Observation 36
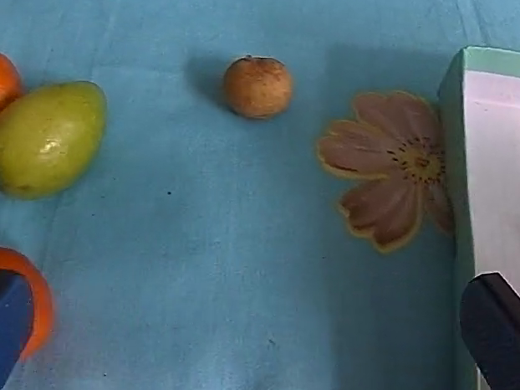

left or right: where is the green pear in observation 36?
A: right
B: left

B

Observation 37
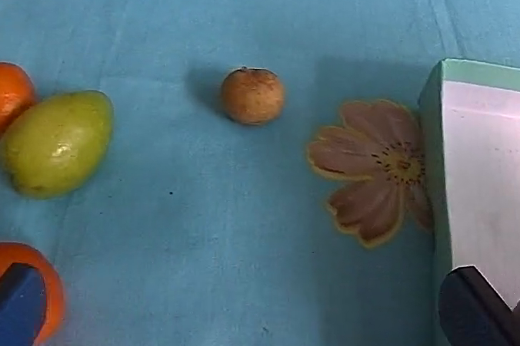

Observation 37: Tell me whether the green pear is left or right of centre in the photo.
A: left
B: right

A

